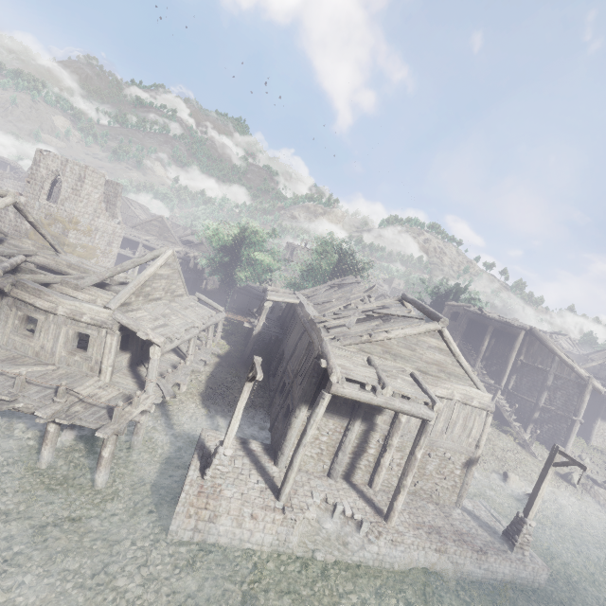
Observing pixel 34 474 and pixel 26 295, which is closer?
pixel 34 474

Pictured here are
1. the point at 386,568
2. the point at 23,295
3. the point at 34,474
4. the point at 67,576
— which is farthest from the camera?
the point at 23,295

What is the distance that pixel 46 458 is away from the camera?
11234 mm

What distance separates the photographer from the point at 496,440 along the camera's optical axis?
24.0 metres

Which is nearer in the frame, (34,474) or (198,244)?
(34,474)

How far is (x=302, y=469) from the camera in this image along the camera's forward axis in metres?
13.8

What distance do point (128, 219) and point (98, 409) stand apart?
6295 centimetres

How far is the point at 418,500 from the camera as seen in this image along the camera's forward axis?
14.8m

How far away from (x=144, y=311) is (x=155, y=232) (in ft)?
101

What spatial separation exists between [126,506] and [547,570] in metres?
17.6

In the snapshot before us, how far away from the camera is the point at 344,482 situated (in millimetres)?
13984

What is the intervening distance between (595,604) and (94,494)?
21.1 meters

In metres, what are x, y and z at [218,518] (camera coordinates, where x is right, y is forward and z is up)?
(-2.91, 10.41, -7.40)

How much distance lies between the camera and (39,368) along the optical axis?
41.2 feet

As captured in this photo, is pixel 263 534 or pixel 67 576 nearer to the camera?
pixel 67 576

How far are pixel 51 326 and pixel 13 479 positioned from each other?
5.87 metres

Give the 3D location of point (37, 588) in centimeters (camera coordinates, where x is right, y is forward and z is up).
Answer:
(-687, 784, -739)

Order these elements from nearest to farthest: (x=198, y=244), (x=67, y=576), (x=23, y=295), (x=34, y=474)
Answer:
(x=67, y=576) < (x=34, y=474) < (x=23, y=295) < (x=198, y=244)

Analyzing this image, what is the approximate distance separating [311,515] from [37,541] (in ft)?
28.0

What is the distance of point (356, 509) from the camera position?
12.4m

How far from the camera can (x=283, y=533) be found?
1088cm

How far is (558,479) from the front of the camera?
21750 millimetres

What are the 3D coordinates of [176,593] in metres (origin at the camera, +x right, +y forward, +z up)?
(-3.62, 8.67, -8.31)
